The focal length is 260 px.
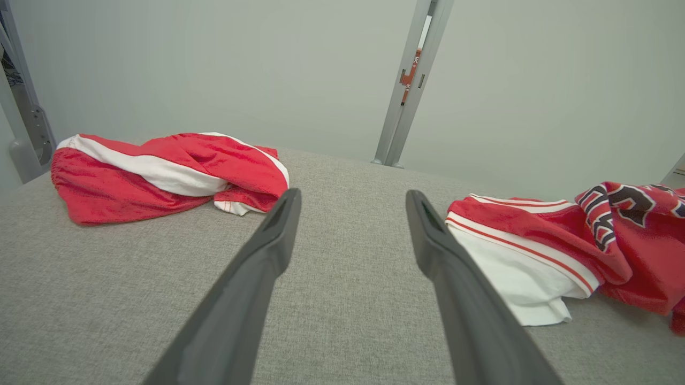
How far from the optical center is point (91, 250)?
0.688ft

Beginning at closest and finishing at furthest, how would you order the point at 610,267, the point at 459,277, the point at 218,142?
the point at 459,277 < the point at 610,267 < the point at 218,142

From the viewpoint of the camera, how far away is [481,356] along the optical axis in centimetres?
5.3

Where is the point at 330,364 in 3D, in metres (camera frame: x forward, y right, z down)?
(0.174, -0.008, 0.122)

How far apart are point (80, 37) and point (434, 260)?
3.117ft

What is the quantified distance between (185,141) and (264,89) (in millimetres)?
458

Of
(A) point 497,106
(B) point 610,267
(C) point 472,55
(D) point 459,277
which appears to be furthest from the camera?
(A) point 497,106

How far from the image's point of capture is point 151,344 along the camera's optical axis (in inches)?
6.46

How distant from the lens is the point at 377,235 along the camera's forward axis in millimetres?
286

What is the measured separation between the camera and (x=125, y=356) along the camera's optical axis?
0.511 feet

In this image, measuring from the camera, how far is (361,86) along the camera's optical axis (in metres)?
0.681

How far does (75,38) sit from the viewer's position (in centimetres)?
61.4

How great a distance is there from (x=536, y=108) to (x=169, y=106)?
1.010 meters

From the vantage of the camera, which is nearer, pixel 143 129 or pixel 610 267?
pixel 610 267

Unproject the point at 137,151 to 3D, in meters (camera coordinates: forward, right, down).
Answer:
(0.261, -0.208, -0.033)

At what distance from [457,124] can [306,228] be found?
2.042ft

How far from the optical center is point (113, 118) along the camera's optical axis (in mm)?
722

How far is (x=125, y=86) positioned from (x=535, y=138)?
1157 mm

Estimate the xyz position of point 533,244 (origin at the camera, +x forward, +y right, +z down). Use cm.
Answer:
(25.3, 18.9, 6.0)

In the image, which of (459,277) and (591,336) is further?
(591,336)

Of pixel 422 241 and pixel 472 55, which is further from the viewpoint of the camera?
pixel 472 55

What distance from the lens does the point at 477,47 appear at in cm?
63.3

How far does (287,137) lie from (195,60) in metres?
0.298
